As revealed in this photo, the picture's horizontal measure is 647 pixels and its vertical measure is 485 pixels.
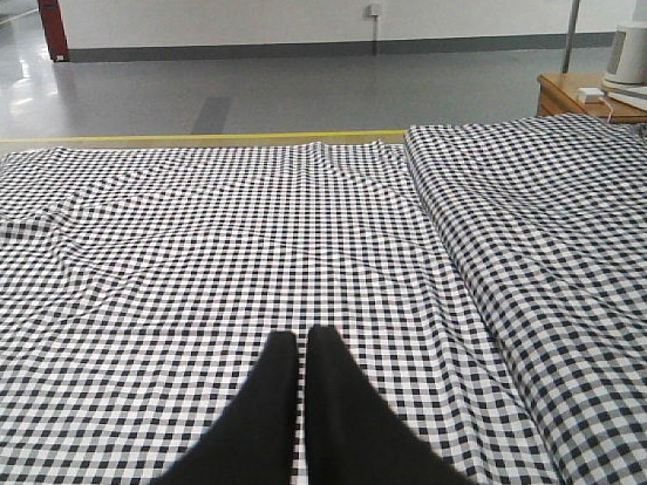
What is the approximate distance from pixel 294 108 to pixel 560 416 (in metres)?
3.053

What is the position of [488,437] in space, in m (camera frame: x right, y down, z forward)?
(0.183, 0.217, 0.666)

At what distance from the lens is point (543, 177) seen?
44.21 inches

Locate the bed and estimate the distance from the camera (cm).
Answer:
(235, 237), 106.8 cm

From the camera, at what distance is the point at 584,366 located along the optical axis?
652 mm

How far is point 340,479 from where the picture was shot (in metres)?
0.068

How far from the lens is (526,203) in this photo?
104.5 centimetres

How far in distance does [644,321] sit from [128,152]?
1210mm

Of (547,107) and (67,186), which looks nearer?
(67,186)

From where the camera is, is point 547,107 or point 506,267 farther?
point 547,107

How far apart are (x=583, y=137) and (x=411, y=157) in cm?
35.1

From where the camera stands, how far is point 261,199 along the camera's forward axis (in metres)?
1.210

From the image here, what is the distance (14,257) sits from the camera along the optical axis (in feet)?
3.326

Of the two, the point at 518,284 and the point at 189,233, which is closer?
the point at 518,284

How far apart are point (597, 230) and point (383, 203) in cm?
40.3

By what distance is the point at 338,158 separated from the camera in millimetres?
1399

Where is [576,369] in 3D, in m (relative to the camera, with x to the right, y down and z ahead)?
(0.274, 0.138, 0.652)

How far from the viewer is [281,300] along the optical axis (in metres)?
0.897
